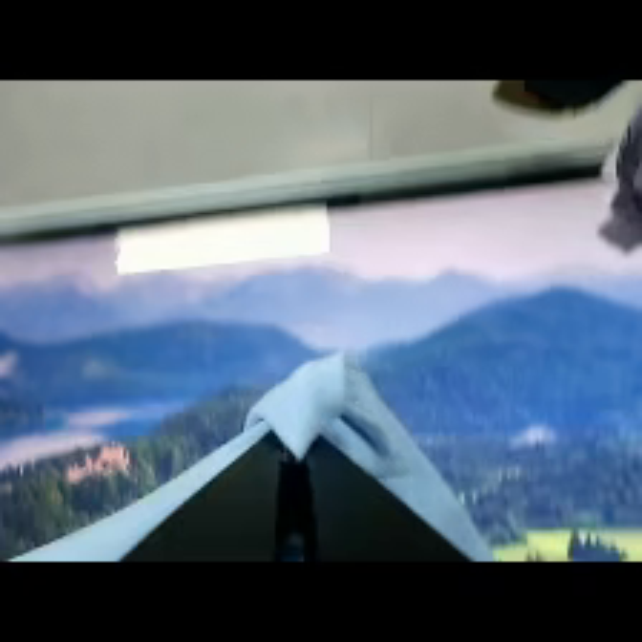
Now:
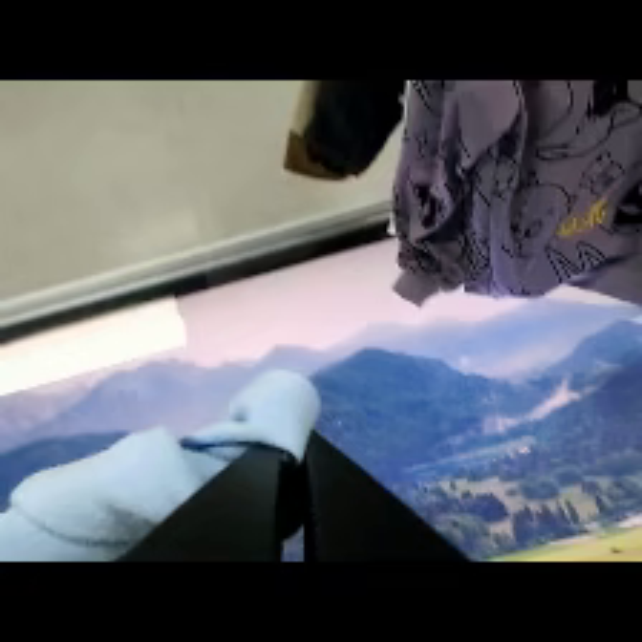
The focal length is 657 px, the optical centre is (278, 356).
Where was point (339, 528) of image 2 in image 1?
on the gripper
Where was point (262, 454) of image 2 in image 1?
on the gripper
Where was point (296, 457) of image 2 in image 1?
on the gripper
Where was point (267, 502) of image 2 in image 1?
on the gripper
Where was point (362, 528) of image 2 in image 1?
on the gripper
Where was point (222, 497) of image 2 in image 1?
on the gripper
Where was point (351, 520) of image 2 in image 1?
on the gripper
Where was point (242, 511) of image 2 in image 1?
on the gripper
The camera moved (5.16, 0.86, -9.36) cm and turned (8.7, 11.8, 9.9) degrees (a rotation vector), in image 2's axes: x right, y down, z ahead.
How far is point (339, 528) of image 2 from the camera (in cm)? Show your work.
Same point in image 1: it moves with the camera, so can't triangulate
Estimated depth ≈ 11.1 cm
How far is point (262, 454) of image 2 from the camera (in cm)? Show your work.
Same point in image 1: it moves with the camera, so can't triangulate
Estimated depth ≈ 14.2 cm
